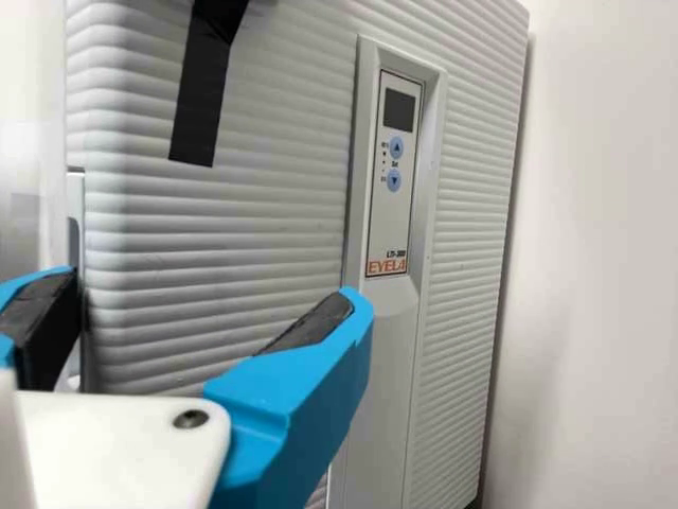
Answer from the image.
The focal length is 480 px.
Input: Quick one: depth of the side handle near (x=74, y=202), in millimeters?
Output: Around 186 mm.
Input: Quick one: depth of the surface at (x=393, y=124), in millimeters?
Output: Around 273 mm.
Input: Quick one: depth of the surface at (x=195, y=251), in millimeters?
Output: Around 199 mm.
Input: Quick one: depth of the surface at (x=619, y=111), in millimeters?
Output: Around 335 mm.
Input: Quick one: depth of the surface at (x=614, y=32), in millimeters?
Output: Around 334 mm.
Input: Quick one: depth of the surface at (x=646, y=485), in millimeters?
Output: Around 328 mm.
